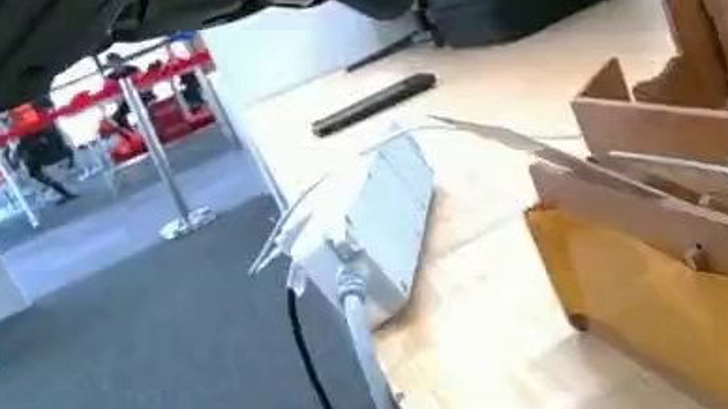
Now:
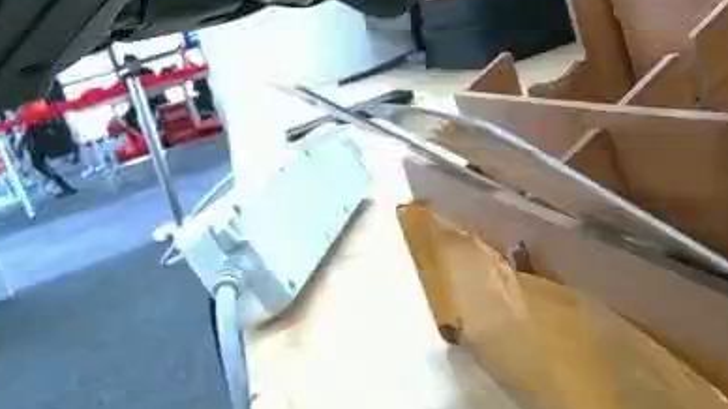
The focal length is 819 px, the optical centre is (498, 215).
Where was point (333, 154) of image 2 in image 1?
[402, 155]
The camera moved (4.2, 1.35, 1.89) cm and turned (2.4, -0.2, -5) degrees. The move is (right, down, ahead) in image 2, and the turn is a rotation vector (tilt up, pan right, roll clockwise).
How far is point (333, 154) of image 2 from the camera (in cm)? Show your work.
Match in image 1: (402, 155)
Lens distortion: small
Corrected for the turn = (402, 155) rotated by (-2.4, 0.2, 5) degrees = (409, 181)
Shift in x = 409 - 333 = 76 px
Pixels from centre = 409 - 498 = -89 px
Depth = (focal length · move right - pixels from centre · move ahead) / shift = (819 · 4.2 - (-89) · 1.89) / 76 = (3439.8 - (-168.21)) / 76 = 3608.01 / 76 = 47.5 cm
